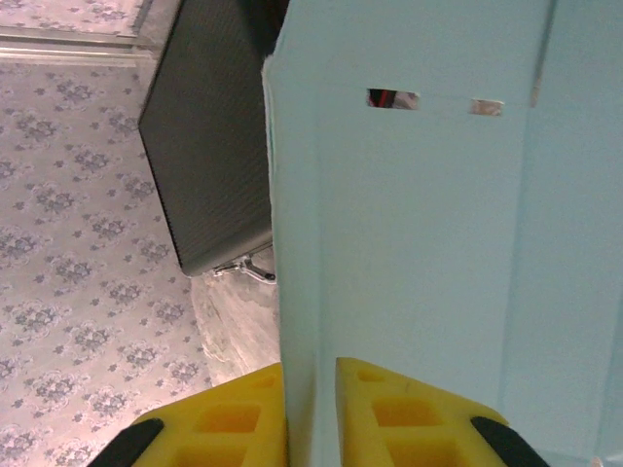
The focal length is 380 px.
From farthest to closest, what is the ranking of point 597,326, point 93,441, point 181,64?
point 93,441 > point 181,64 > point 597,326

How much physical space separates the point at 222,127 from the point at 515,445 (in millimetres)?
270

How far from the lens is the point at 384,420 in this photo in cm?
7.1

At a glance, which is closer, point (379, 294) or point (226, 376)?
point (379, 294)

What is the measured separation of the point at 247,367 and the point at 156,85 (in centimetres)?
37.4

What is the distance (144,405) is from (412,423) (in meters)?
0.714

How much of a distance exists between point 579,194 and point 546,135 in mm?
27

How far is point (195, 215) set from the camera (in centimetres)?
37.2

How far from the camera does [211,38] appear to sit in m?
0.264

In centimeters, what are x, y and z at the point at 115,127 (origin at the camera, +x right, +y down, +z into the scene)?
(-34.4, -18.5, 65.8)

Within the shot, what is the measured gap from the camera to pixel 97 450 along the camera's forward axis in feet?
2.016

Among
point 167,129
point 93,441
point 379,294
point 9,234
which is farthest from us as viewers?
point 93,441

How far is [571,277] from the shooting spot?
15.7cm

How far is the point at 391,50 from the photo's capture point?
0.400 feet

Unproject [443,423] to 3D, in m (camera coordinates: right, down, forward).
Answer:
(0.022, 0.031, 0.062)

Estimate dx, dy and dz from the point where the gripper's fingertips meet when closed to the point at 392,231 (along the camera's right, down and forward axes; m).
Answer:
(0.027, -0.036, 0.040)

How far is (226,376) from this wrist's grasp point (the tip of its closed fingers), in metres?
0.567

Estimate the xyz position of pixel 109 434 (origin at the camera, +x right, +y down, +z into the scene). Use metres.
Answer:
(-0.338, 0.333, 0.625)

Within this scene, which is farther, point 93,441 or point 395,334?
point 93,441

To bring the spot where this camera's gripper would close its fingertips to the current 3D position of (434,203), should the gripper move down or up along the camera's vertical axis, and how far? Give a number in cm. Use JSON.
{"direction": "up", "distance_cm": 4.6}

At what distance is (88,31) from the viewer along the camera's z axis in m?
0.606

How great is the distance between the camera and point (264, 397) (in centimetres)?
7.2

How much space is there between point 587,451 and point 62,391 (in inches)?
26.99

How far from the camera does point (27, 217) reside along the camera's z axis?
58.2cm

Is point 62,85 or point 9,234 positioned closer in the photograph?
point 9,234

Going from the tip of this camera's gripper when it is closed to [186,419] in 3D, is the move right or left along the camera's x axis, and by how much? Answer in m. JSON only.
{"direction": "left", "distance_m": 0.023}
